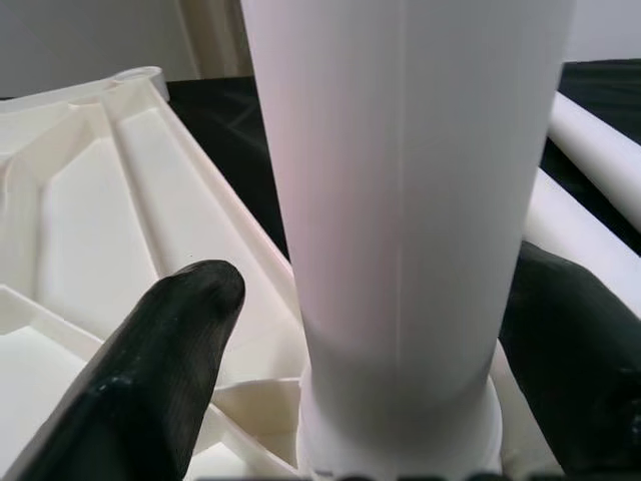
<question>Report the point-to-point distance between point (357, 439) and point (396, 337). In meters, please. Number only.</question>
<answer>0.028</answer>
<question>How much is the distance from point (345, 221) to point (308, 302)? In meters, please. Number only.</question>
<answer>0.019</answer>
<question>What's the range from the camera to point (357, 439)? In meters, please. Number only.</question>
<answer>0.076</answer>
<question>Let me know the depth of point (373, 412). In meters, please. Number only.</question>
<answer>0.071</answer>
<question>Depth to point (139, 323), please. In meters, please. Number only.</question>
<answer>0.067</answer>
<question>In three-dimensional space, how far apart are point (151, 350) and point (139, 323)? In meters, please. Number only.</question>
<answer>0.007</answer>
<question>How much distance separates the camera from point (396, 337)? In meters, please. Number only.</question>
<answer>0.061</answer>
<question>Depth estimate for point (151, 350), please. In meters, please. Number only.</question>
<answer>0.062</answer>
